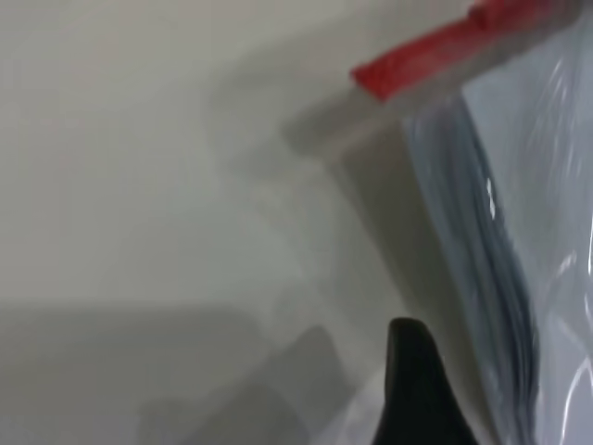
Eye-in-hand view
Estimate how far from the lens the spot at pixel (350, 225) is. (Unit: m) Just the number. 0.168
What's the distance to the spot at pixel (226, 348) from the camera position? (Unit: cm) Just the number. 14.3
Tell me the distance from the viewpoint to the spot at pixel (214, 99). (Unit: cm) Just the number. 15.9
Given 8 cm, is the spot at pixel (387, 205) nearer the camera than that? no
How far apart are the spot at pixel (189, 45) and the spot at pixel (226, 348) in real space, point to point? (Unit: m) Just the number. 0.084
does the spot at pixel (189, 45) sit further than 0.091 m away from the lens yes
